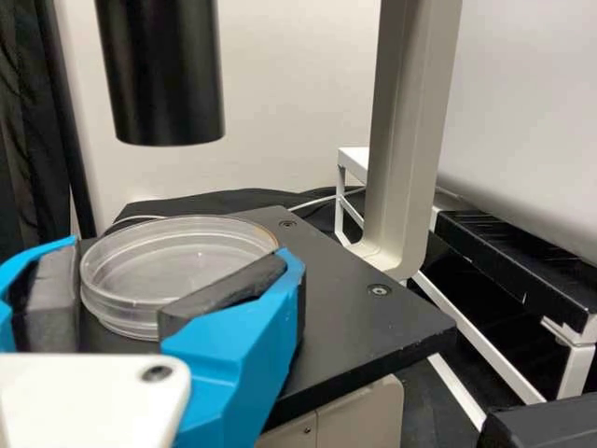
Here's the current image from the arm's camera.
* **the microscope stage @ (354, 313) camera range:** 0.198 metres
* **closer to viewer the spot at (111, 147) vs the black cylinder @ (163, 76):** The black cylinder @ (163, 76)
* **lens-to-spot at (445, 163) distance:** 0.368 metres
* **the spot at (217, 121) camera distance:** 0.178 metres
* **the spot at (398, 39) depth from viewpoint:** 0.227 metres
